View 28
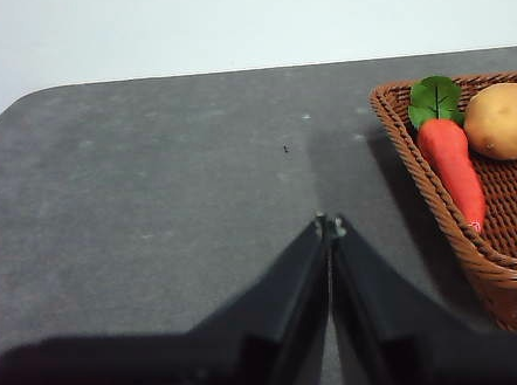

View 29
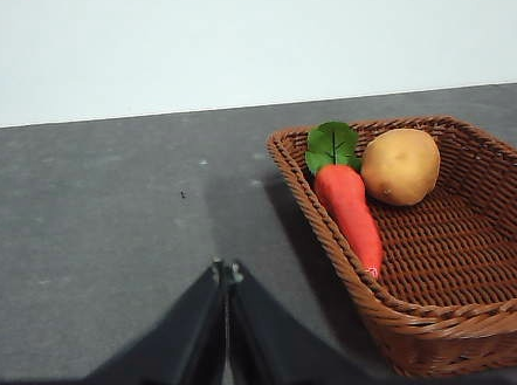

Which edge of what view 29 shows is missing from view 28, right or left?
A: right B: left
A
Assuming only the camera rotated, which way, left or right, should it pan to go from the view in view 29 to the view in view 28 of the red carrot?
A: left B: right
A
